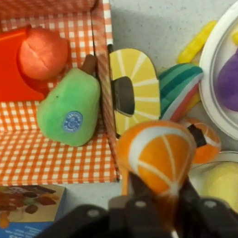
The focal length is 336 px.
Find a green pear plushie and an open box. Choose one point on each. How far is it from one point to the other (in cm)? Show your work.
Green pear plushie: pixel (71, 110), depth: about 33.8 cm
Open box: pixel (2, 159), depth: about 37.6 cm
Gap across the image: about 9.5 cm
Depth gap = 37.6 - 33.8 = 3.8 cm
Straight-line distance = sqrt(gap across the image^2 + depth gap^2) = sqrt(9.5^2 + 3.8^2) = 10.2 cm
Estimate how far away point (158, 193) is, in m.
0.145
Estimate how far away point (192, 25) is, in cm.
34.7
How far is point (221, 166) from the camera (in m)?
0.378
